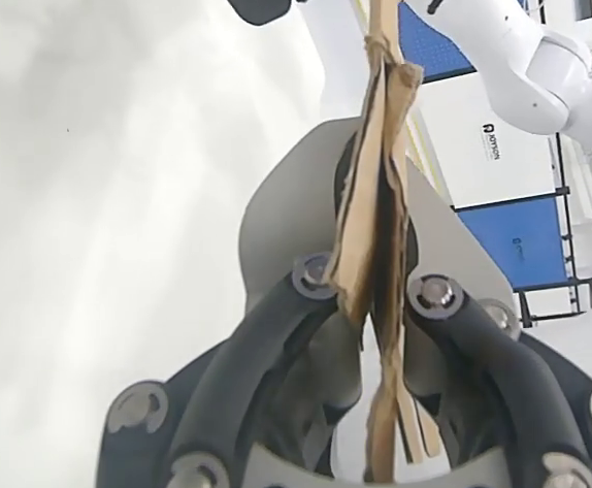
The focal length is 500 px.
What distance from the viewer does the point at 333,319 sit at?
89 millimetres

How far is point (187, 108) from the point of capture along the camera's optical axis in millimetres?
436

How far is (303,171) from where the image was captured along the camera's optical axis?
0.11m

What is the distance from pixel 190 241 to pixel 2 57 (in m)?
0.19

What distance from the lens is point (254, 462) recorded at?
71mm

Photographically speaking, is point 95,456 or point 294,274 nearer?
point 294,274

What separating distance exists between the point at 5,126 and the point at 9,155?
1.6 centimetres

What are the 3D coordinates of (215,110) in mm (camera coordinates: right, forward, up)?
(-78, 476, 126)

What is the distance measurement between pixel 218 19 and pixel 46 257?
299 mm

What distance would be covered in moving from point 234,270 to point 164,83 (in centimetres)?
18.0

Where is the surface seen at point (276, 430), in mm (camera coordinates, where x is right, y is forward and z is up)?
(-3, 82, -28)

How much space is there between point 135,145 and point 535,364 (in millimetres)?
353

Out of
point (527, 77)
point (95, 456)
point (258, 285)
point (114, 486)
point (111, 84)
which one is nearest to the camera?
point (114, 486)

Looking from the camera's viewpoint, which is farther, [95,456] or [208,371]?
[95,456]

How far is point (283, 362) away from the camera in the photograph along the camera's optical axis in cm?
8.3

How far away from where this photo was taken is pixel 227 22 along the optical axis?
1.648 feet

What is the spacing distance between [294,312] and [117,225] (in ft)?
0.98

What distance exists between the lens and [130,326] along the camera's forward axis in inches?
14.39

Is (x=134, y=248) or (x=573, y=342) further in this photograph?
(x=573, y=342)

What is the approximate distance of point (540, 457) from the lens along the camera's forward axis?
63 mm

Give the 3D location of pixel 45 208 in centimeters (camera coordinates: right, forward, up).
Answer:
(-14.4, 31.1, 2.1)

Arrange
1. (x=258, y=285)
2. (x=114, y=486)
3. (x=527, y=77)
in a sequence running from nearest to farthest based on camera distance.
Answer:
1. (x=114, y=486)
2. (x=258, y=285)
3. (x=527, y=77)

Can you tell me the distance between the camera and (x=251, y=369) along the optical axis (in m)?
0.08
